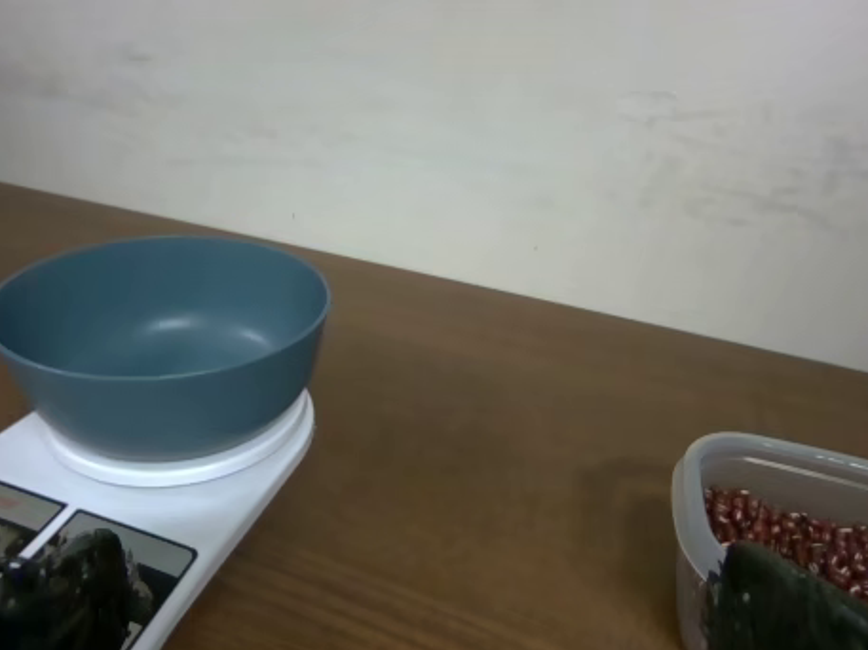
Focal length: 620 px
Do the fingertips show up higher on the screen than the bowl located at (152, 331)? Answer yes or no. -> No.
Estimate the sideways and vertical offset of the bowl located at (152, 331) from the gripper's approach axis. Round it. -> Left by 18 cm, then down by 9 cm.
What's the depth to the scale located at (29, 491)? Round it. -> 30 cm.
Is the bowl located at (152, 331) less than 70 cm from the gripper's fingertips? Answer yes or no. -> Yes.
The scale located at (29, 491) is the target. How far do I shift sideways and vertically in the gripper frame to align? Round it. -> Left by 20 cm, then down by 12 cm.
